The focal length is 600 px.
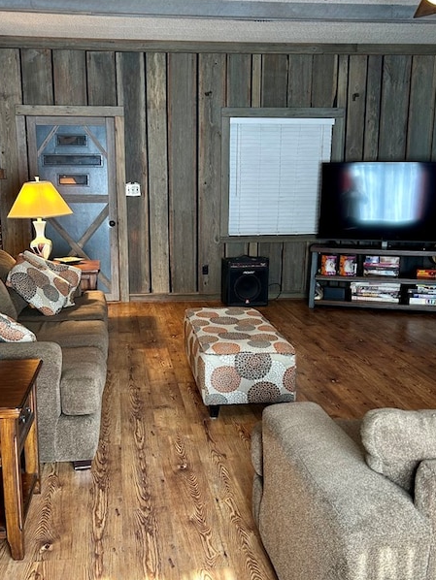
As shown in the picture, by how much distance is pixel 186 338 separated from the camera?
13.9 ft

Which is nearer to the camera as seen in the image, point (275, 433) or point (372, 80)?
point (275, 433)

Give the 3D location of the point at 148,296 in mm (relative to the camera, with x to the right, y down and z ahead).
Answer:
(-775, 72, 6647)

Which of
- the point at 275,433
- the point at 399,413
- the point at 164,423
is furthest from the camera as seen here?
the point at 164,423

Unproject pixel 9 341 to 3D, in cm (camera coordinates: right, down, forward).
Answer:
(-101, 25, 287)

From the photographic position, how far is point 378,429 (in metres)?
1.57

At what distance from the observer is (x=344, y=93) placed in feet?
21.8

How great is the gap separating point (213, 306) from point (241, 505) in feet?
13.0

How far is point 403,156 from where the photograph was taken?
6864 mm

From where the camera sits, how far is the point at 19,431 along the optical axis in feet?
7.18

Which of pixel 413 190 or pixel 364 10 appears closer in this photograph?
pixel 364 10

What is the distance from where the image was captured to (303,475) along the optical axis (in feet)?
5.80

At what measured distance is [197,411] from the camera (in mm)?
3653

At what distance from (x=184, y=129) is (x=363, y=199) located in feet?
6.67

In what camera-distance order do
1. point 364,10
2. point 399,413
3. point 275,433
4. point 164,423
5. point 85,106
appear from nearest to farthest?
point 399,413, point 275,433, point 164,423, point 364,10, point 85,106

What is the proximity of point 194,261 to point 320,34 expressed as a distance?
102 inches

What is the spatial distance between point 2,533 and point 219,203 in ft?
16.0

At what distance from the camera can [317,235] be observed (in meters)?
6.81

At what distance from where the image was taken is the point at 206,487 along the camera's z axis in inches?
110

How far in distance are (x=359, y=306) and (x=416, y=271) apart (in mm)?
692

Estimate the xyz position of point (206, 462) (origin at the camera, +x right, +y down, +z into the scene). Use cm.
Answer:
(-6, 88, 303)

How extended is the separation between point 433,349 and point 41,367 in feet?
11.7

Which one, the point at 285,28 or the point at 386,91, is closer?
the point at 285,28
